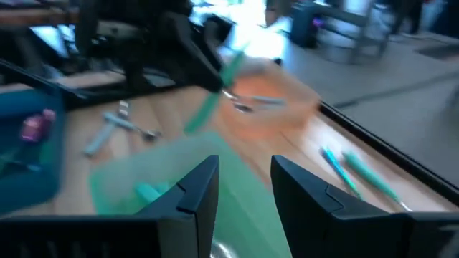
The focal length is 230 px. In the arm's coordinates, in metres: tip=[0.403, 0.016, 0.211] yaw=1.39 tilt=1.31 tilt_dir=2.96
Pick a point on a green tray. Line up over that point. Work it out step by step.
Green tray: at (249, 230)
Spot straight below the gripper: below the image
Gap right in the image ≈ 0.017 m
Gap up in the image ≈ 0.097 m
Image right, in the arm's axes = (cos(yaw), sin(yaw)) = (cos(1.39), sin(1.39)) = (0.180, 0.984)
Image up, in the arm's axes = (-sin(yaw), cos(yaw)) = (-0.984, 0.180)
Move = gap right * image right + gap up * image up = 0.017 * (0.180, 0.984) + 0.097 * (-0.984, 0.180) = (-0.092, 0.034) m
New position = tip + move = (0.403, 0.016) + (-0.092, 0.034) = (0.311, 0.050) m
Length of the move = sqrt((-0.092)^2 + 0.034^2) = 0.098 m
Already lined up (within 0.02 m)? 0.098 >= 0.02, so no
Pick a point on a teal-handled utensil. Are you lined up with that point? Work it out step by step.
Teal-handled utensil: at (354, 162)
Spot straight below the gripper: below the image
Gap right in the image ≈ 0.209 m
Gap up in the image ≈ 0.220 m
Image right, in the arm's axes = (cos(yaw), sin(yaw)) = (cos(1.39), sin(1.39)) = (0.180, 0.984)
Image up, in the arm's axes = (-sin(yaw), cos(yaw)) = (-0.984, 0.180)
Move = gap right * image right + gap up * image up = 0.209 * (0.180, 0.984) + 0.220 * (-0.984, 0.180) = (-0.179, 0.245) m
New position = tip + move = (0.403, 0.016) + (-0.179, 0.245) = (0.224, 0.261) m
Length of the move = sqrt((-0.179)^2 + 0.245^2) = 0.303 m
Lined up (within 0.02 m)? 0.303 >= 0.02, so no
